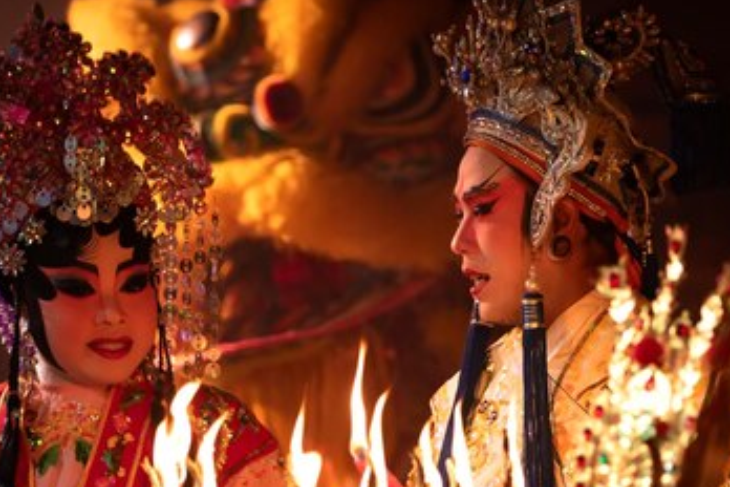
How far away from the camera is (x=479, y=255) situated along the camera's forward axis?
3232 mm

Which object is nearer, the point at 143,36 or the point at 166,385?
the point at 166,385

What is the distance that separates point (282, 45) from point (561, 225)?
142 centimetres

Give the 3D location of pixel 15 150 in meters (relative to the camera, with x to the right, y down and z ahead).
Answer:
(-0.60, -0.16, 3.30)

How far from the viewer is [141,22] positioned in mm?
4479

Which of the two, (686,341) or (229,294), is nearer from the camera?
(686,341)

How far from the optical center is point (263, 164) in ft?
14.6

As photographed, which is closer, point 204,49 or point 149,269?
point 149,269

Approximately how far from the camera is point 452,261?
174 inches

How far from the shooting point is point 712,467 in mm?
2019

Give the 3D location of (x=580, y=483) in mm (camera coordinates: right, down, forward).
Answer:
(244, 273, 2174)

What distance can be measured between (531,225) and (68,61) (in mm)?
855

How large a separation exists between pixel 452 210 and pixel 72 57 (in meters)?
1.29

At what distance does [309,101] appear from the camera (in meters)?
4.44

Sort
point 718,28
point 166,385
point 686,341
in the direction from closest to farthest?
point 686,341, point 166,385, point 718,28

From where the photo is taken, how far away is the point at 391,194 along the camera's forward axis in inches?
174

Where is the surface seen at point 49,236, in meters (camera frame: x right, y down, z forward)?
(-0.54, -0.01, 3.28)

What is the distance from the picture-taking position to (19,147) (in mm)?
3304

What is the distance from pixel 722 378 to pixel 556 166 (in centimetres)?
112

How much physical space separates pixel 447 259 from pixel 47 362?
131cm

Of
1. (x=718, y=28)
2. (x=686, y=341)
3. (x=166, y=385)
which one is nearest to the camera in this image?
(x=686, y=341)

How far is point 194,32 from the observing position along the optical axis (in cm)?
446

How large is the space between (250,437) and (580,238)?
2.14ft
